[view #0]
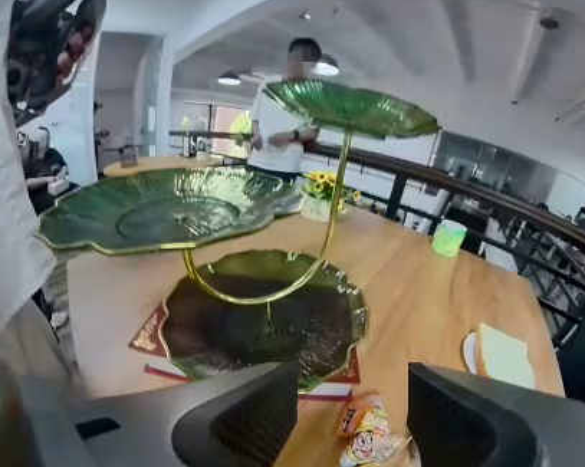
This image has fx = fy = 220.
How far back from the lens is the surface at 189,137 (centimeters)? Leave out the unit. 194
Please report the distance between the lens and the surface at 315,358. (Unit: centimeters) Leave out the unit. 20
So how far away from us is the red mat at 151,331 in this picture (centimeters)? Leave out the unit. 25
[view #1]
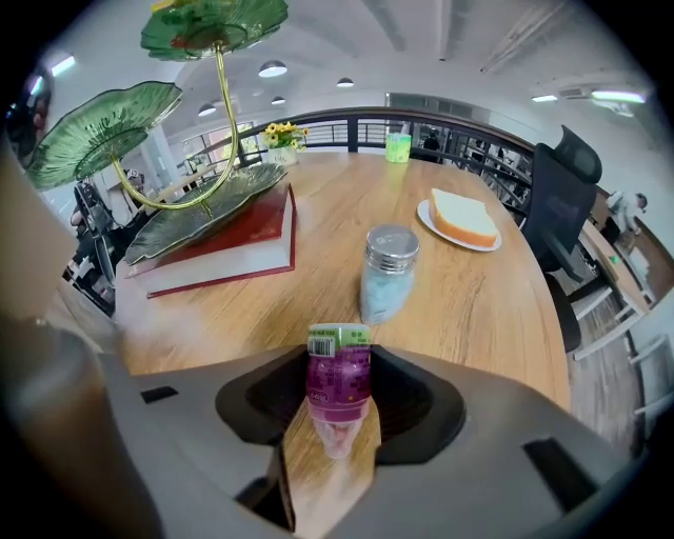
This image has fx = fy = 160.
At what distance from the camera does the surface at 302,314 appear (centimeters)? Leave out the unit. 15
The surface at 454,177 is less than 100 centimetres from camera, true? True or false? true
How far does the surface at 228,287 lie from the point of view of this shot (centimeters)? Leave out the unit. 17
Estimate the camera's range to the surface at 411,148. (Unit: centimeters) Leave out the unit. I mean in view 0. 573
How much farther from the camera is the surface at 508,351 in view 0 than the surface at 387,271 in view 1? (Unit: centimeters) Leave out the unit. 13
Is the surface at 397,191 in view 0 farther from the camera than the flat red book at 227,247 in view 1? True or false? true
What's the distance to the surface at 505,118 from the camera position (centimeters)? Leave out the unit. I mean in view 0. 366
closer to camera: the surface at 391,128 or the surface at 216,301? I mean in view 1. surface at 216,301
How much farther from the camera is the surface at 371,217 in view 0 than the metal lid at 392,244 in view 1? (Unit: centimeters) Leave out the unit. 77
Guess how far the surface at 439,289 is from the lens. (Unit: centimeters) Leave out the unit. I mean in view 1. 16
